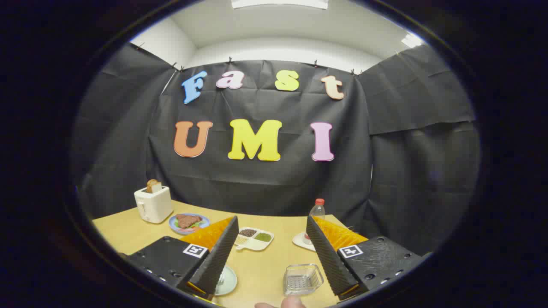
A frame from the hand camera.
point (274, 184) z distance from camera	0.87 m.
depth at point (286, 92)	0.94 m.
depth of point (307, 185)	0.88 m.
sensor-to-point (334, 183) distance	0.90 m.
viewer distance to point (227, 69)	0.92 m.
